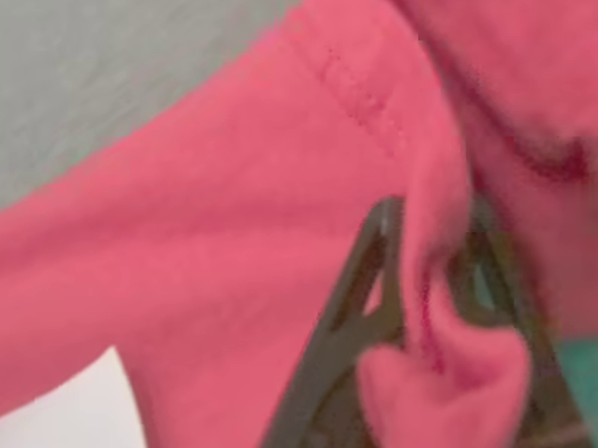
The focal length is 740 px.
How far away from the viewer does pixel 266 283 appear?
12.9 cm

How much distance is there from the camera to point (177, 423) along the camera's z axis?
0.415 ft

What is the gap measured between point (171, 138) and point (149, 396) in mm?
49

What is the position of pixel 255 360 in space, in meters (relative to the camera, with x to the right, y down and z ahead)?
(-0.007, 0.022, 0.126)

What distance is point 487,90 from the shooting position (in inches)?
4.71

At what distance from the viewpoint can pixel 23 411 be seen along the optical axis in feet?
0.454

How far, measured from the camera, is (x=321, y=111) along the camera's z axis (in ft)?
0.452

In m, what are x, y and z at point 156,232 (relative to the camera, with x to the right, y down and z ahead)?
(-0.026, 0.001, 0.144)

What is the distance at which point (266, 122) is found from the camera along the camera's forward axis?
0.142m

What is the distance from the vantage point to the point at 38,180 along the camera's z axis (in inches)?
7.60

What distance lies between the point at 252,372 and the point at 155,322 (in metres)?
0.021

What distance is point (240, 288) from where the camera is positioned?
5.14 inches

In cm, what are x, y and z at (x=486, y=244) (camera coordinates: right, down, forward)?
(2.3, 0.3, 8.9)

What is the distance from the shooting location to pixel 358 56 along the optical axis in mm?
135
